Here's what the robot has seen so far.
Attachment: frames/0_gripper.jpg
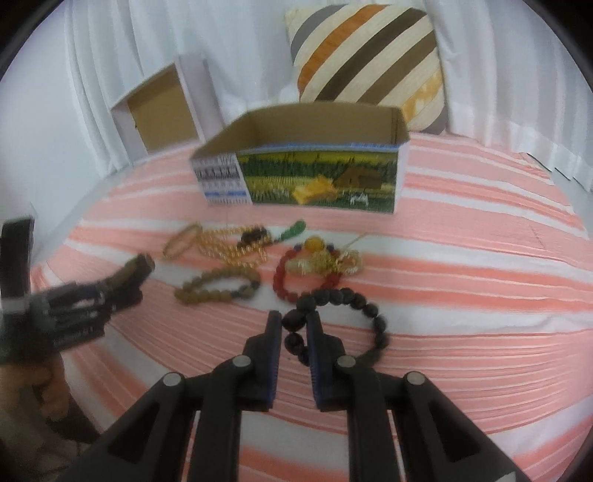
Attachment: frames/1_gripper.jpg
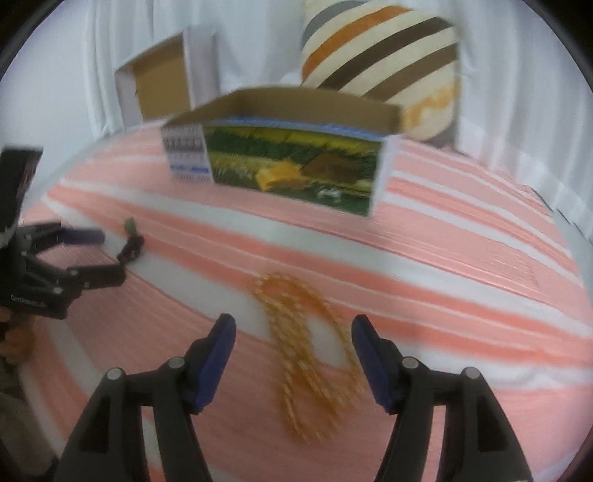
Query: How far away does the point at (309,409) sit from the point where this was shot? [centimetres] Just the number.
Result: 10.3
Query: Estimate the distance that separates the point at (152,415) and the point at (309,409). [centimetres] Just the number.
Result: 9.4
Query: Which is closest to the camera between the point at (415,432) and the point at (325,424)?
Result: point at (415,432)
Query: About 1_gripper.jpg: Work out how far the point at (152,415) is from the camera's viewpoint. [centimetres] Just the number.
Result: 9.1
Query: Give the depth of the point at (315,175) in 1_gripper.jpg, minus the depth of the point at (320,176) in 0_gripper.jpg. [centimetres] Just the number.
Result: -3.8
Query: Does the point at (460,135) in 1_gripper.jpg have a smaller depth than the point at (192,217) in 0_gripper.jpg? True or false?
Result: false
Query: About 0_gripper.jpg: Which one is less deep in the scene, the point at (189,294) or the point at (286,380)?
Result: point at (286,380)
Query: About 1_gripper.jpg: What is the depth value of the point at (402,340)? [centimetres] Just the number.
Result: 12.9
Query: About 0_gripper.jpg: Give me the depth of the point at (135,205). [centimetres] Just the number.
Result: 41.4
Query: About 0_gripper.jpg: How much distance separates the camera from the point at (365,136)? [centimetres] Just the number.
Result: 35.0
